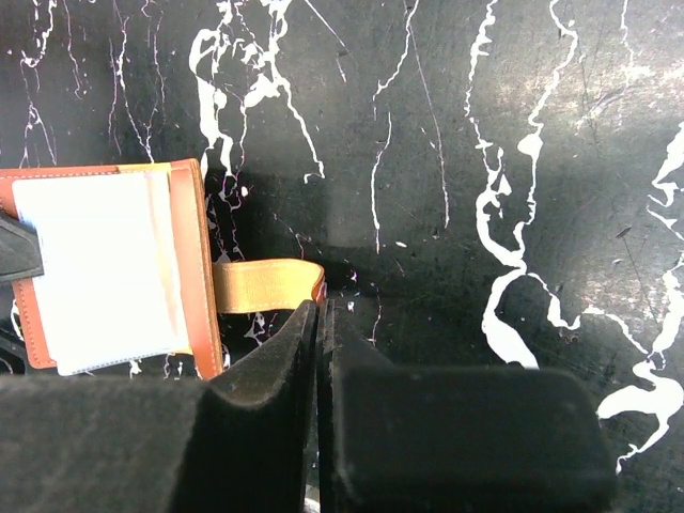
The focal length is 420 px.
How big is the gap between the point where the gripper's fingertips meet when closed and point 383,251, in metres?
0.038

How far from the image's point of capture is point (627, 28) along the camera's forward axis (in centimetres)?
12.0

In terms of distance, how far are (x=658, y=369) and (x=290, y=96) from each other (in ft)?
0.546

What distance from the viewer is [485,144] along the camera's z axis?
14.4 cm

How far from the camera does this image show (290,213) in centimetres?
18.7

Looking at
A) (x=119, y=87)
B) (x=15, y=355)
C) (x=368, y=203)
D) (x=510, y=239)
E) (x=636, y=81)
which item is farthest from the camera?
(x=15, y=355)

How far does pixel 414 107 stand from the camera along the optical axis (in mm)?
153

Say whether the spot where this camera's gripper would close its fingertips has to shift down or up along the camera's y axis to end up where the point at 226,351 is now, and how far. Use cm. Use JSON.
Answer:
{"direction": "down", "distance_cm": 3.1}

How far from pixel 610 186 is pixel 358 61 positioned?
0.098m

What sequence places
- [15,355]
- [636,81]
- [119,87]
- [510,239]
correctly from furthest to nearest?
[15,355] > [119,87] > [510,239] > [636,81]

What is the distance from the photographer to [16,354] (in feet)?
1.116

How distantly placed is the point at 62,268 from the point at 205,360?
86 millimetres

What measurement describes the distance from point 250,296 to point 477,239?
0.322 feet

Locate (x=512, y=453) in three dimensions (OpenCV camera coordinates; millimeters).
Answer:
(12, 14, 30)

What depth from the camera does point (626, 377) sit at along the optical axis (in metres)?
0.138

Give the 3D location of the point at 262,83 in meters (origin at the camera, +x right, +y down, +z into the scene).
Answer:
(-0.035, -0.076, 0.180)

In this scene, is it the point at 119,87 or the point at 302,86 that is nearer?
the point at 302,86

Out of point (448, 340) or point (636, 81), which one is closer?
point (636, 81)

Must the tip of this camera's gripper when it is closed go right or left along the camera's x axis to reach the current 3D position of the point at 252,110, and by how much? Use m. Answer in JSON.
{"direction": "left", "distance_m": 0.032}

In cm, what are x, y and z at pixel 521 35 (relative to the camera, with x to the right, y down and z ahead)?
(5.7, -7.2, 13.3)

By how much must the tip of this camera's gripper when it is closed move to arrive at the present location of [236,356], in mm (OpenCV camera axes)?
(-48, 34, 71)

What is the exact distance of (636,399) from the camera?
0.138 m

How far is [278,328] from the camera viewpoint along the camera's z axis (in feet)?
0.668

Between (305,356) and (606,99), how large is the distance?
117 mm

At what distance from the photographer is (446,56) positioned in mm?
144

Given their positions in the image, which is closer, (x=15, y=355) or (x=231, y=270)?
(x=231, y=270)

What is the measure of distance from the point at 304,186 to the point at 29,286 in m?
0.142
